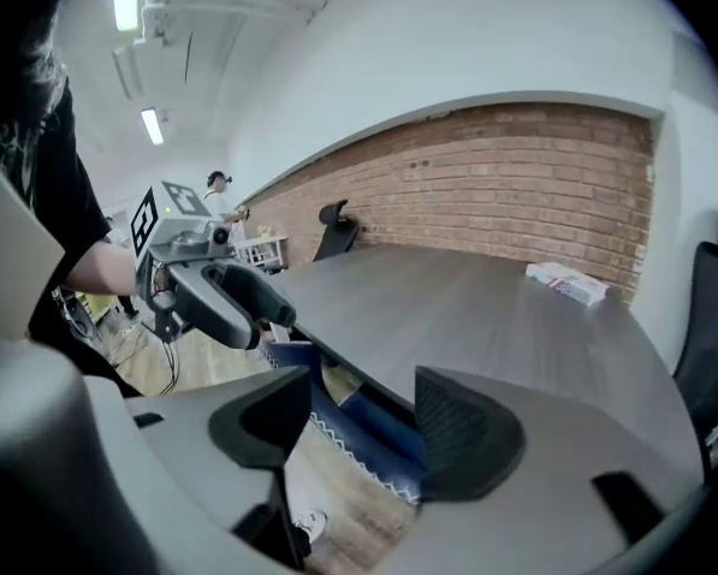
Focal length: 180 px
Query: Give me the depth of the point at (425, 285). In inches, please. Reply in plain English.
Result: The point at (425, 285) sits 20.1 inches from the camera.
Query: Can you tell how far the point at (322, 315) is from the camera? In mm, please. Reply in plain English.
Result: The depth of the point at (322, 315) is 414 millimetres.
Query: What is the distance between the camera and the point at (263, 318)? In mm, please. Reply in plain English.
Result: The point at (263, 318) has a depth from the camera of 185 millimetres.
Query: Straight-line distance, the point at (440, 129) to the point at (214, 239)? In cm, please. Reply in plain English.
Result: The distance from the point at (440, 129) to the point at (214, 239) is 98.9 centimetres.
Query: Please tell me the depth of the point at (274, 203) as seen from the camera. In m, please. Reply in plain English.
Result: The distance between the lens and the point at (274, 203) is 2.061 metres.
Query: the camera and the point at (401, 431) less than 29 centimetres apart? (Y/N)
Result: N
